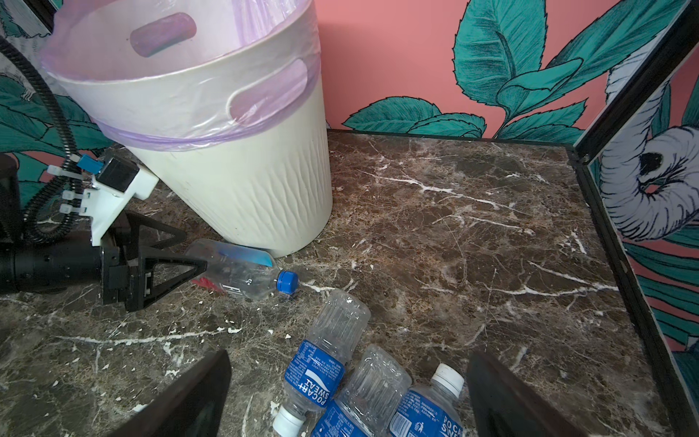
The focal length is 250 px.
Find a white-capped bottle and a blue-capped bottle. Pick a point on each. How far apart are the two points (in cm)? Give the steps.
White-capped bottle: at (429, 410), depth ≈ 25.2 cm
Blue-capped bottle: at (242, 274), depth ≈ 39.1 cm
Difference across the image ≈ 27.2 cm
Depth difference = 39.1 - 25.2 = 13.9 cm
Total distance = √(difference across the image² + depth difference²) = √(27.2² + 13.9²) = 30.5 cm
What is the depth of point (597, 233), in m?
0.408
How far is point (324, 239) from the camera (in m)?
0.446
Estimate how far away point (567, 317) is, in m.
0.343
